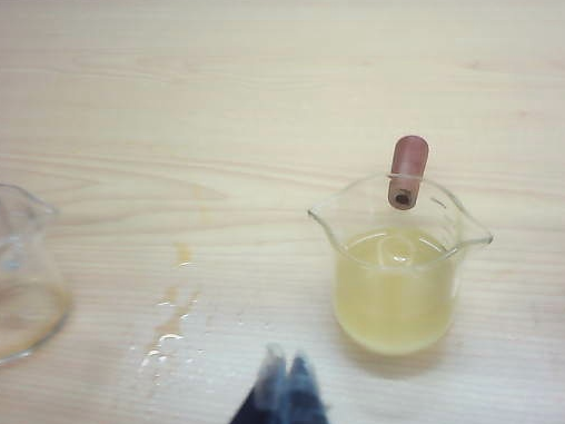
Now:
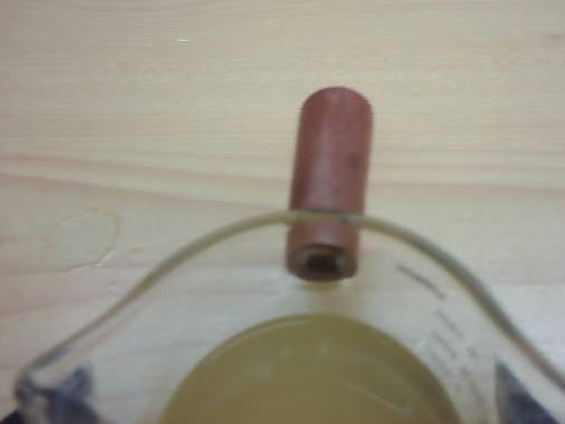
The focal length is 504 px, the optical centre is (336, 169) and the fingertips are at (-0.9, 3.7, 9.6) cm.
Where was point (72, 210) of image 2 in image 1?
[262, 187]
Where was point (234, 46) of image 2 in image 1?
[334, 111]
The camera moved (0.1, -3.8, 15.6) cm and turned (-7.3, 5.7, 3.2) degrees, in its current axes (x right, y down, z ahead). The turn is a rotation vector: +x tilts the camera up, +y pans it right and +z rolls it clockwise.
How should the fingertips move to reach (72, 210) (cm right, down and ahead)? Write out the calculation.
In image 1: (262, 187)
Lens distortion: small
Without the rotation = (262, 187) rotated by (7.3, -5.7, -3.2) degrees = (209, 128)
Shift in x = 209 - 72 = 137 px
Pixels from centre = 209 - 336 = -127 px
Depth = (focal length * move right - pixels from centre * move ahead) / shift = (504 * 0.1 - (-127) * 15.6) / 137 = (50.4 - (-1981.2)) / 137 = 2031.6 / 137 = 14.8 cm
Right of the camera = (x - centre x) * depth / focal length = (72 - 336) * 14.8 / 504 = -7.8 cm
Down from the camera = (y - centre y) * depth / focal length = (210 - 169) * 14.8 / 504 = 1.2 cm
Offset = (right, down, depth) - fingertips = (-7.8, 1.2, 14.8) - (-0.9, 3.7, 9.6) = (-6.9, -2.5, 5.2) cm
Between the fingers? no
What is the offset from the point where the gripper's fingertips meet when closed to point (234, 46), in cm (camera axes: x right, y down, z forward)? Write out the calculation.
In image 1: (334, 111)
Lens distortion: small
Without the rotation = (334, 111) rotated by (7.3, -5.7, -3.2) degrees = (278, 46)
Shift in x = 278 - 234 = 44 px
Pixels from centre = 278 - 336 = -58 px
Depth = (focal length * move right - pixels from centre * move ahead) / shift = (504 * 0.1 - (-58) * 15.6) / 44 = (50.4 - (-904.8)) / 44 = 955.2 / 44 = 21.7 cm
Right of the camera = (x - centre x) * depth / focal length = (234 - 336) * 21.7 / 504 = -4.4 cm
Down from the camera = (y - centre y) * depth / focal length = (46 - 169) * 21.7 / 504 = -5.3 cm
Offset = (right, down, depth) - fingertips = (-4.4, -5.3, 21.7) - (-0.9, 3.7, 9.6) = (-3.5, -9.0, 12.1) cm
Between the fingers? no
